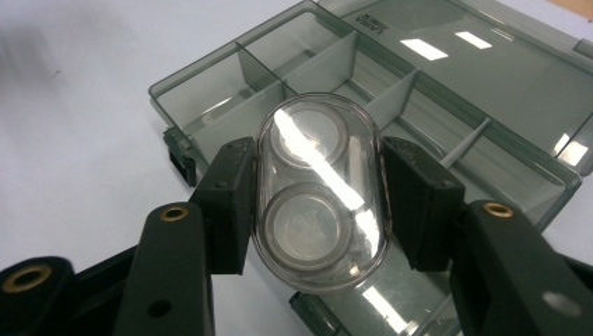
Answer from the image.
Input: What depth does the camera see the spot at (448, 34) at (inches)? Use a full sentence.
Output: The distance between the lens and the spot at (448, 34) is 9.9in.
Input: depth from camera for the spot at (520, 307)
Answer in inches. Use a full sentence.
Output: The spot at (520, 307) lies at roughly 1.9in from the camera.
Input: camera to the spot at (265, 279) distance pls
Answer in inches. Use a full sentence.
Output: The spot at (265, 279) appears at a camera distance of 6.5in.
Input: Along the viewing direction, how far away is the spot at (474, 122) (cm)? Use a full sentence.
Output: The camera sees the spot at (474, 122) at a depth of 16.8cm.
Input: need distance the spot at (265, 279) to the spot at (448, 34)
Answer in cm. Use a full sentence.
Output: The spot at (265, 279) and the spot at (448, 34) sit about 24.1cm from each other.
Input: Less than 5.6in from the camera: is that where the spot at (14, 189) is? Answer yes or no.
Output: no
